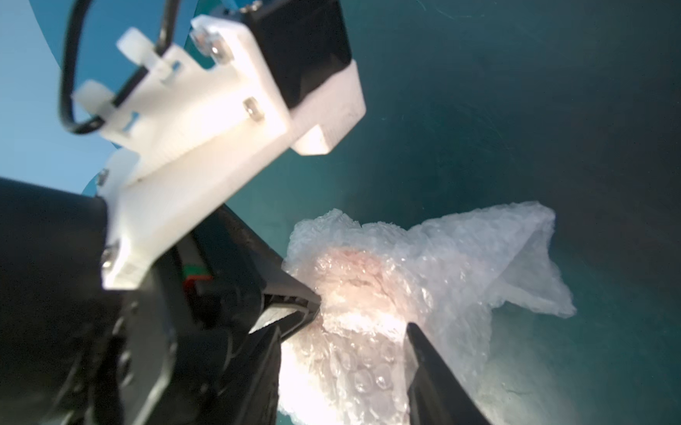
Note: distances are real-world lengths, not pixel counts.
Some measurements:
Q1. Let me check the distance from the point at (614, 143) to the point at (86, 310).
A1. My estimate is 9.3 inches.

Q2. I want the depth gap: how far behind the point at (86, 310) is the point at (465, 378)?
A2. It's 2.8 inches farther away.

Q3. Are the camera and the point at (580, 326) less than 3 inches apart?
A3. No

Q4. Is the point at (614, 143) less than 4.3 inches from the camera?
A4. No

